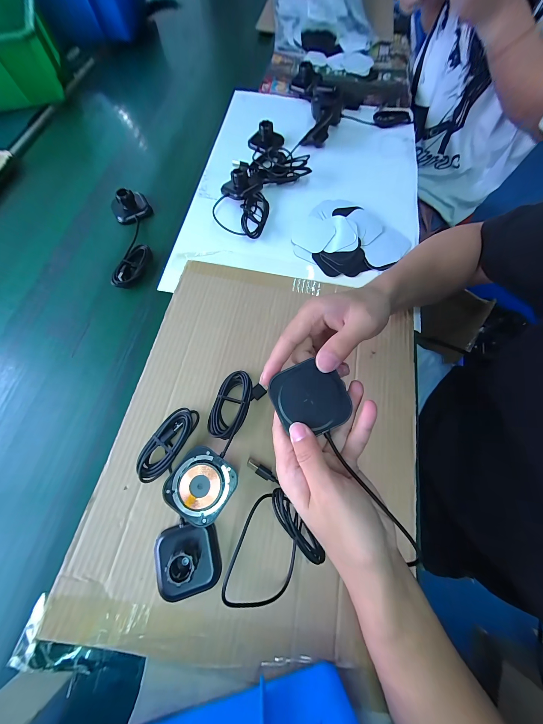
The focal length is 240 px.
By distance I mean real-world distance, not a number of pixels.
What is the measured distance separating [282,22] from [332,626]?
3.849ft

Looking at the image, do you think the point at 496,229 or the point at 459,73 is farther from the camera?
the point at 459,73

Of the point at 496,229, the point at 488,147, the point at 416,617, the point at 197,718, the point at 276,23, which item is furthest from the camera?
the point at 276,23

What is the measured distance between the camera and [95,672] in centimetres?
20.9

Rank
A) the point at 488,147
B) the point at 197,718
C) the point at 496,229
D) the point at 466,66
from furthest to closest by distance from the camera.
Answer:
1. the point at 488,147
2. the point at 466,66
3. the point at 496,229
4. the point at 197,718

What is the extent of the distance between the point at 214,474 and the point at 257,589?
119mm

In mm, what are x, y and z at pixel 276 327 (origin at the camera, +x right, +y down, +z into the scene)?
(7, -47, 329)

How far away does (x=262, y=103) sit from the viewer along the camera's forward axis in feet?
1.790

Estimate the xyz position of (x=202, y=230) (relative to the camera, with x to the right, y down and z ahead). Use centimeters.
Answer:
(-11.7, -22.1, 40.3)

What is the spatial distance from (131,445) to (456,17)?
2.899 ft

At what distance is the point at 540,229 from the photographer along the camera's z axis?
25.2 centimetres

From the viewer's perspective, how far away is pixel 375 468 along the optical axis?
11.88 inches

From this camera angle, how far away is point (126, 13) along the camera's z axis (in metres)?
0.580

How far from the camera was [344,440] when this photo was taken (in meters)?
0.201

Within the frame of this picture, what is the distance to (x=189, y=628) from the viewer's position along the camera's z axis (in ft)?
0.715

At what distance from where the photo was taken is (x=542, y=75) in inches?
16.18

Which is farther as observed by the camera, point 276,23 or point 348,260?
point 276,23

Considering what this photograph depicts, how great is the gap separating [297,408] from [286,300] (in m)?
0.191

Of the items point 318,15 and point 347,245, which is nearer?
point 347,245

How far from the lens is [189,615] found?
0.725ft

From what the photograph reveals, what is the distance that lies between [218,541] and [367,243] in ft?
1.440

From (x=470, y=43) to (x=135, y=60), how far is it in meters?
0.829

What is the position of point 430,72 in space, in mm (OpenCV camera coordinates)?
(333, -608, 502)
